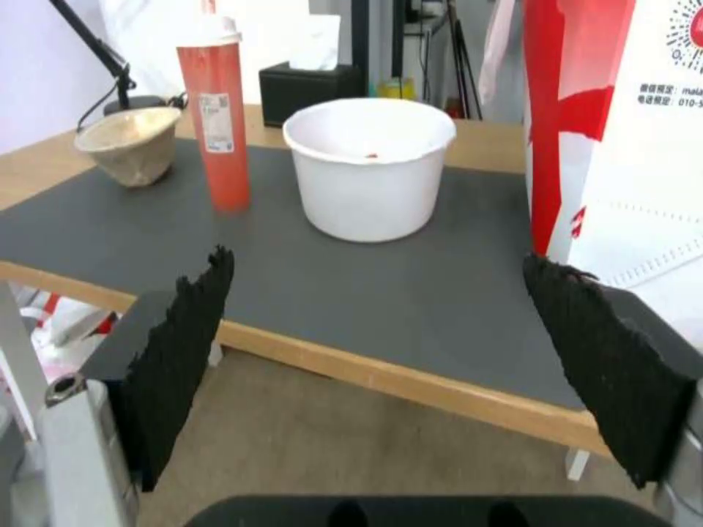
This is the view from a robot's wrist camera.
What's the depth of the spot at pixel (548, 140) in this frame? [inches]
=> 13.1 inches
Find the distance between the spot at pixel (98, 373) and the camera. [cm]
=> 7.0 centimeters
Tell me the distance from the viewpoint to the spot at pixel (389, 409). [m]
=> 1.261 meters
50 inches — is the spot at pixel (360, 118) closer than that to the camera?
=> Yes
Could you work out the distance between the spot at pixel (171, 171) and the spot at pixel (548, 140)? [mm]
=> 614 millimeters
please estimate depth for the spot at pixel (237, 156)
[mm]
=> 503 millimeters
